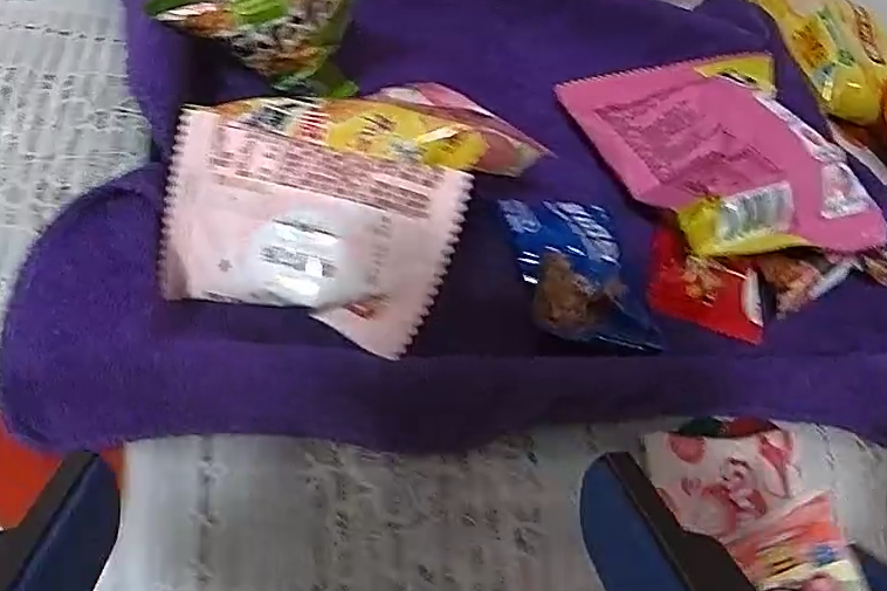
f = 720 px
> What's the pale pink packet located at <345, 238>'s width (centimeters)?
4.3 cm
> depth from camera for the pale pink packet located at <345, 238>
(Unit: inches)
7.4 in
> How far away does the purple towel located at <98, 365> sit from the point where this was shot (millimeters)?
169 mm
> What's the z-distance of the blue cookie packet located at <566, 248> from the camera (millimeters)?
246 mm
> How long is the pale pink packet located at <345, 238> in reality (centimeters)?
7.9 cm
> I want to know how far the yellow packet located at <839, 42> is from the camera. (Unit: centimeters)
35.5 cm
